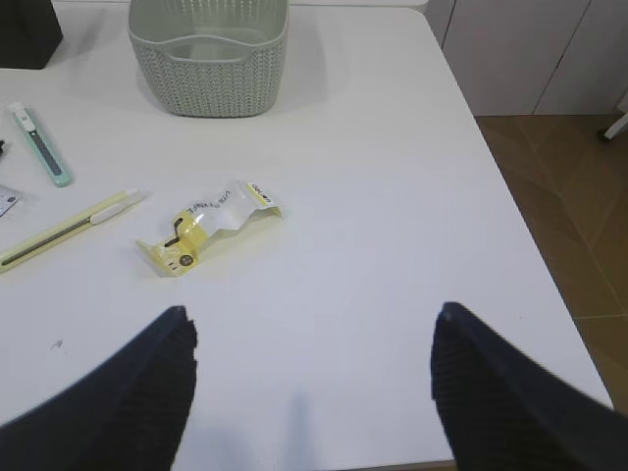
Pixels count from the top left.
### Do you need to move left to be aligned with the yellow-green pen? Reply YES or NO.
YES.

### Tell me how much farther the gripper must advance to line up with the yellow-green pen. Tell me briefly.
284 millimetres forward.

